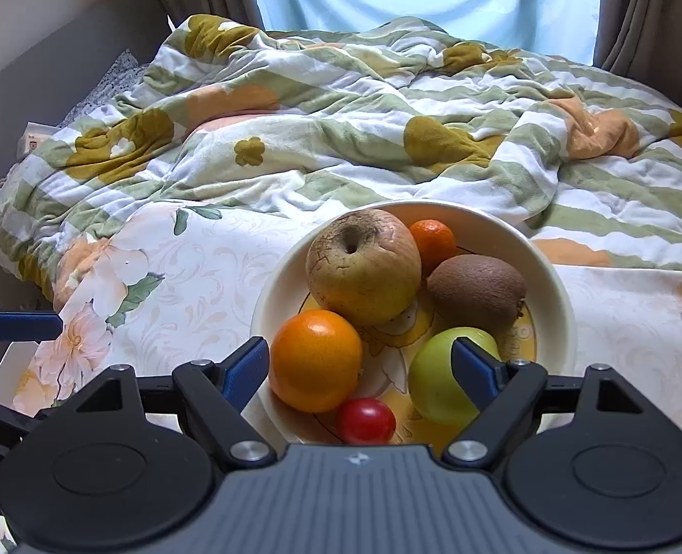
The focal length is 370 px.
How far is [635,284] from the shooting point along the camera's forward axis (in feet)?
0.77

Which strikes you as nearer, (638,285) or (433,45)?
(638,285)

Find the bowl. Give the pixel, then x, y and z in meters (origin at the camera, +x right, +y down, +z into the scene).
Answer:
[559,293], at (0.134, 0.012, 0.201)

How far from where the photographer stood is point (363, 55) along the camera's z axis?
31.97 inches

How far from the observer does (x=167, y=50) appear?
33.84 inches

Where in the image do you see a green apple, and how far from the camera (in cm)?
(435, 378), 17.5 cm

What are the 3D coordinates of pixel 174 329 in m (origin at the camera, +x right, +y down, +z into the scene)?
(-0.133, 0.043, 0.274)

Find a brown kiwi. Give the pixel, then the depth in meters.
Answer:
(477, 290), 0.203 meters

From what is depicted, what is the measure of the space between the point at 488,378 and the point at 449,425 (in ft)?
0.36

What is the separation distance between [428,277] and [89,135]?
0.97 metres

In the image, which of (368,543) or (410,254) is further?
(410,254)

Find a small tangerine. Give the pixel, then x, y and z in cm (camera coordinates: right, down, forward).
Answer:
(433,243), at (6.1, -2.2, 23.9)

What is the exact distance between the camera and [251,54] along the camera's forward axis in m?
0.77

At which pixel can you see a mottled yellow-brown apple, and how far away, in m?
[363, 268], 0.200 m

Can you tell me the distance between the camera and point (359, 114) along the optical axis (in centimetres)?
67.9

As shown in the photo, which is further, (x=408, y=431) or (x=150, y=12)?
(x=150, y=12)

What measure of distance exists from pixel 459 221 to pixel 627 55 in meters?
1.15

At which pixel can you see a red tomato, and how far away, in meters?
(366,421), 0.183 meters

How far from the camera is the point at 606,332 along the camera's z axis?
21.2cm

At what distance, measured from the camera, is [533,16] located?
0.92 metres

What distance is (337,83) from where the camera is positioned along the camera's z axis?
29.92 inches

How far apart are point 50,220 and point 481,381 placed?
3.216 ft

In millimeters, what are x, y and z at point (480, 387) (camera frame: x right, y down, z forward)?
(42, 34, 104)
